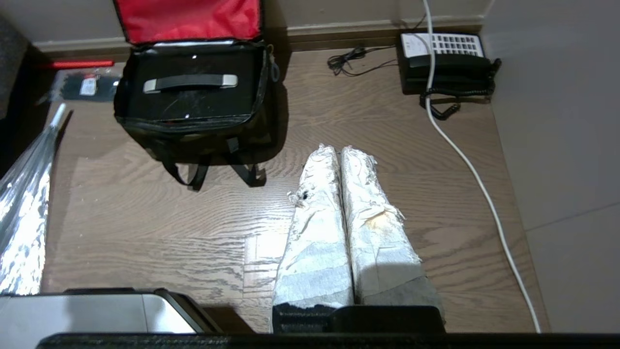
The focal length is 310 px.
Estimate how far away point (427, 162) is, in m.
0.721
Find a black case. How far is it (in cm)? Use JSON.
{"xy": [194, 121], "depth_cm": 61.2}
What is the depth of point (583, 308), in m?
0.526
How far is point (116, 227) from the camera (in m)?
0.702
